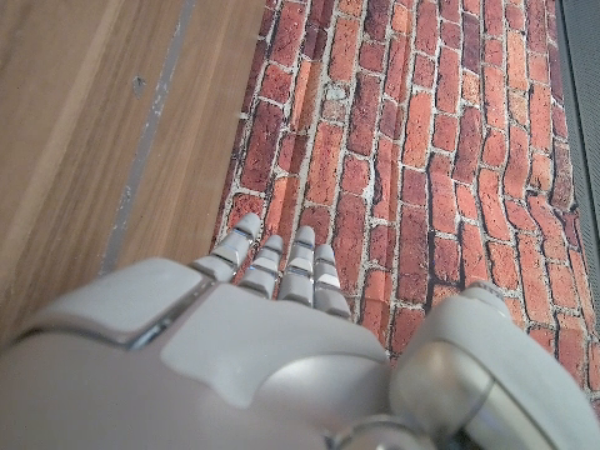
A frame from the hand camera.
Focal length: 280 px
**Along the viewing direction, how far away is point (x=459, y=215)?**
586 mm

**Along the viewing direction, how far away is point (x=51, y=100)?**
180 mm

**Along the viewing direction, how far away is point (x=431, y=200)?**
592 mm

